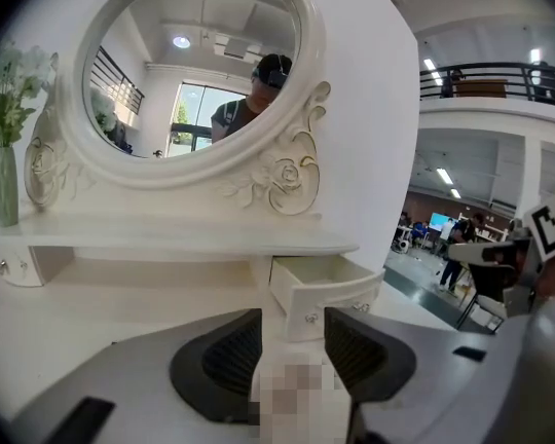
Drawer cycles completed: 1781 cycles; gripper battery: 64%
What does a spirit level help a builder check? It helps a builder check whether a surface is perfectly horizontal or vertical.
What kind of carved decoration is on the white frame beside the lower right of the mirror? It has a carved rose-like flower with curling scrolls and leaves.
Can you estimate how far point (322,306) is from the drawer near (321,288) (centimetres)? Leave out the unit. 2.3
Which is farther from the spot the photo was taken from, point (170,110) or the drawer near (321,288)? point (170,110)
From this vantage point, how far off is point (196,242) (centimetres)? Leave out the unit. 17.1
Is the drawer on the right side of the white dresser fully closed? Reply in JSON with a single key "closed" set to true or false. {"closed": false}
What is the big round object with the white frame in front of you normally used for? It is a mirror, normally used for looking at your own reflection.
Estimate, in the real 3D scene, the distance from point (370,303) to point (170,110). Report lengths in centimetres. Leave out the unit. 48.2
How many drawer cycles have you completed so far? You have completed 1781 drawer cycles.
